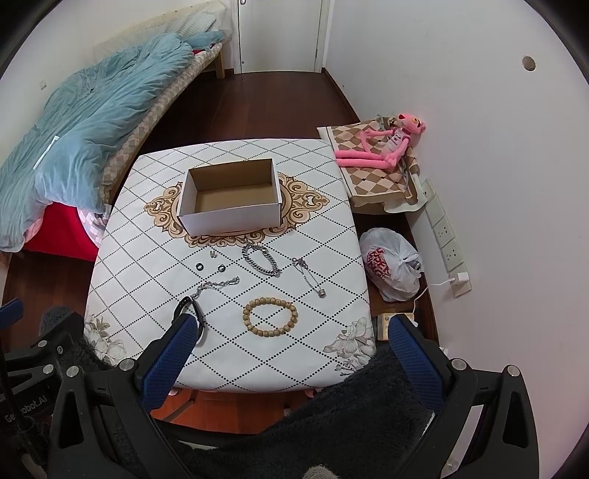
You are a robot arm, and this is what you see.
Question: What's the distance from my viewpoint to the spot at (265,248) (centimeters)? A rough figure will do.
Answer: 41

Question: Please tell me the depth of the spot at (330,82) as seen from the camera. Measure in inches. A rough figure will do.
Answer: 69

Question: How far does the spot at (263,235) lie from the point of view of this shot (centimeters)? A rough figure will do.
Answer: 42

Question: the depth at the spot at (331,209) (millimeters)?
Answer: 457

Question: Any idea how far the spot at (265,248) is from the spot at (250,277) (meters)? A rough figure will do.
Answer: 0.06

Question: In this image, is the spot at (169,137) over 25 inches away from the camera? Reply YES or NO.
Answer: YES

